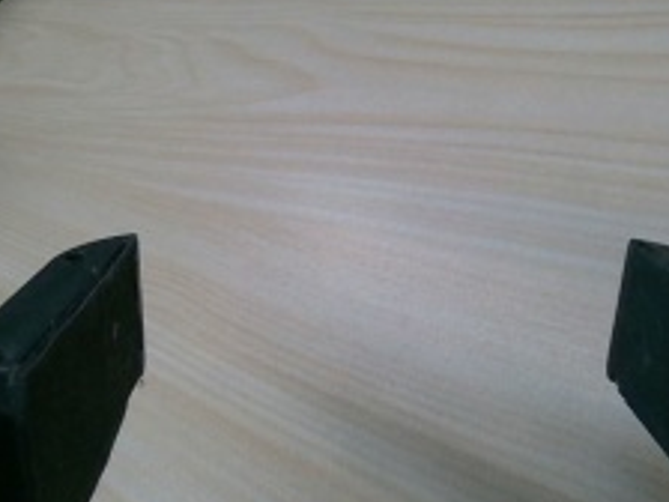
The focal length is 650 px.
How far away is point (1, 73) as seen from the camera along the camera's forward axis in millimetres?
332

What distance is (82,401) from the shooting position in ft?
0.25

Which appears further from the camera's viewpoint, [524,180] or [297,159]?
[297,159]

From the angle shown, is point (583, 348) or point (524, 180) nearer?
point (583, 348)

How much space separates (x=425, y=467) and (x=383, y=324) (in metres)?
0.03

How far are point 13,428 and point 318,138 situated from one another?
0.481 feet

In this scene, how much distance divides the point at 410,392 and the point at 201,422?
0.171ft

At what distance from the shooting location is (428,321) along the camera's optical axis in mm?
146

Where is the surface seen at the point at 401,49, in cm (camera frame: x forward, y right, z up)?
(20.3, 2.1, 6.4)

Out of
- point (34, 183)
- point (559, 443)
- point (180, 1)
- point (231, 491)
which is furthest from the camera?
point (180, 1)

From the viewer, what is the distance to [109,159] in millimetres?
240

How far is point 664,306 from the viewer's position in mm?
79

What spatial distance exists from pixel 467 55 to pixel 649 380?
128mm

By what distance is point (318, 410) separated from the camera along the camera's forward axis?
14.5 centimetres

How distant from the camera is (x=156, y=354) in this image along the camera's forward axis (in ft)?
0.57

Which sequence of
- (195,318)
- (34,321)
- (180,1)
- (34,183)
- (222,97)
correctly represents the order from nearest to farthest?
(34,321) < (195,318) < (222,97) < (34,183) < (180,1)

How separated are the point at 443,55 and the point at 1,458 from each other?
16.7 cm

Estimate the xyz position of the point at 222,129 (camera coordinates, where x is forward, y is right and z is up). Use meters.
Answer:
(0.220, -0.038, 0.041)

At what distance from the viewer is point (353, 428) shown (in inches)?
5.47

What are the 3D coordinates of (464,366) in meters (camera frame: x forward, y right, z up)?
(0.137, 0.027, -0.024)

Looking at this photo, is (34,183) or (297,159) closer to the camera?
(297,159)

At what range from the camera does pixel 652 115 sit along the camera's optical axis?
0.15m

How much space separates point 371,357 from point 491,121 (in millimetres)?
71
